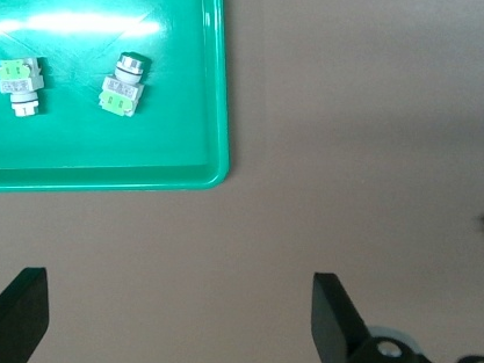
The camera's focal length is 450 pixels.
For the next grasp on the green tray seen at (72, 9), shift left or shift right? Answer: left
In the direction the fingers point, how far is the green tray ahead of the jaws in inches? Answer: 13.1 inches
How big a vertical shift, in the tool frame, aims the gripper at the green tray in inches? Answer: up 6.3 inches
